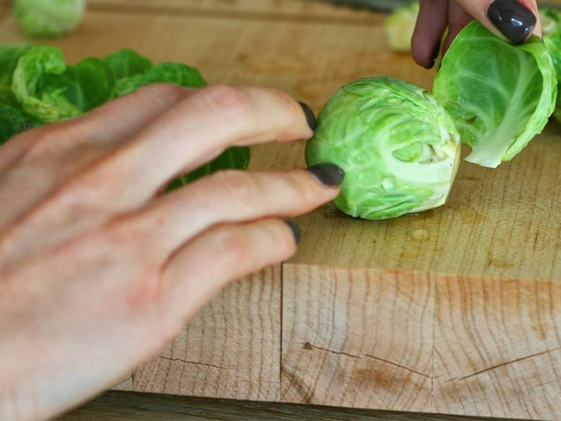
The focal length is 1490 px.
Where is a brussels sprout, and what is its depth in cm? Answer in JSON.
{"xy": [387, 147], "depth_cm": 36.9}
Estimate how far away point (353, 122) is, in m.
0.373
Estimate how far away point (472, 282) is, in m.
0.360
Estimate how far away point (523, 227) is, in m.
0.385
